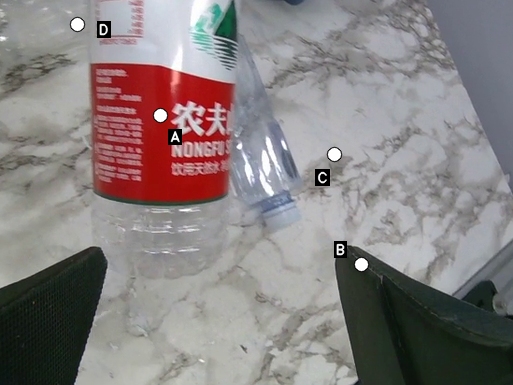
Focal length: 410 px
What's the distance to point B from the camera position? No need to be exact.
12 centimeters

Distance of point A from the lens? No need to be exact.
15 centimeters

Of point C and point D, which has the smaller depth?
Point D

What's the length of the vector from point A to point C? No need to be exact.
34 centimeters

